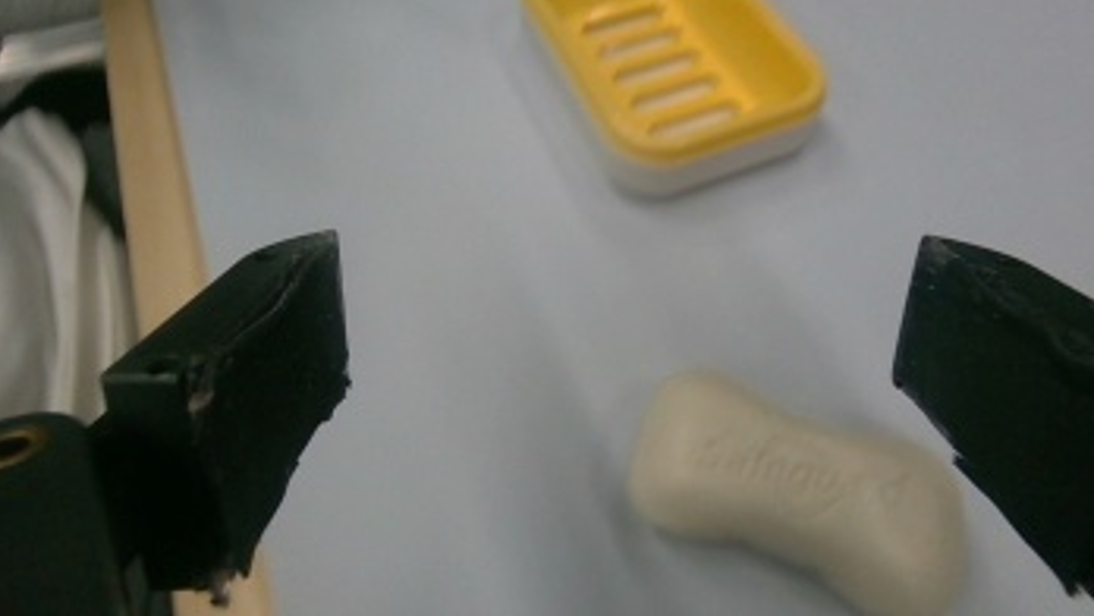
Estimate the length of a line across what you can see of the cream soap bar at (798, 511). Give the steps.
Actual size ≈ 4.0 cm
Endpoints: (779, 560), (832, 429)
Apparent size = √((832 - 779)² + (560 - 429)²) = 141 px
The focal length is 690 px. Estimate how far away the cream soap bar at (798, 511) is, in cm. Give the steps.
Distance = focal length · actual size / apparent size = 690 · 4.0 / 141 = 19.6 cm
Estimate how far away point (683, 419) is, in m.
0.204
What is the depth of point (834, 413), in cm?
23.3
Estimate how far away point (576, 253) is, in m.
0.268
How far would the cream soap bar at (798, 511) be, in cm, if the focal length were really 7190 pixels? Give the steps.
Distance = focal length · actual size / apparent size = 7190 · 4.0 / 141 = 204.0 cm
